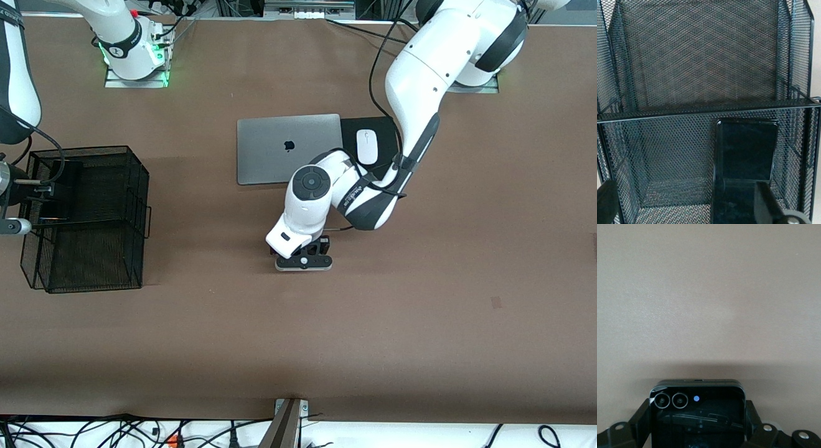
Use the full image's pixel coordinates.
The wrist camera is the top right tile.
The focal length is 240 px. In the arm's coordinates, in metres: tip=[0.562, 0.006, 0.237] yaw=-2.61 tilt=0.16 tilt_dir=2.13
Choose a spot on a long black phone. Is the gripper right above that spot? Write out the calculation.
Long black phone: at (743, 165)
Where the gripper would land: (695, 100)
Error right in the picture ≈ 0.059 m
Error up in the picture ≈ -0.045 m
Picture right, in the arm's axes = (cos(yaw), sin(yaw)) = (cos(-2.61), sin(-2.61)) = (-0.862, -0.507)
Picture up, in the arm's axes = (-sin(yaw), cos(yaw)) = (0.507, -0.862)
Move = error right × picture right + error up × picture up = 0.059 × (-0.862, -0.507) + (-0.045) × (0.507, -0.862) = (-0.074, 0.009) m
Target = tip + move = (0.562, 0.006) + (-0.074, 0.009) = (0.488, 0.015) m
Distance to move = √((-0.074)² + 0.009²) = 0.075 m
Lined up (within 0.02 m)? 0.075 ≥ 0.02, so no
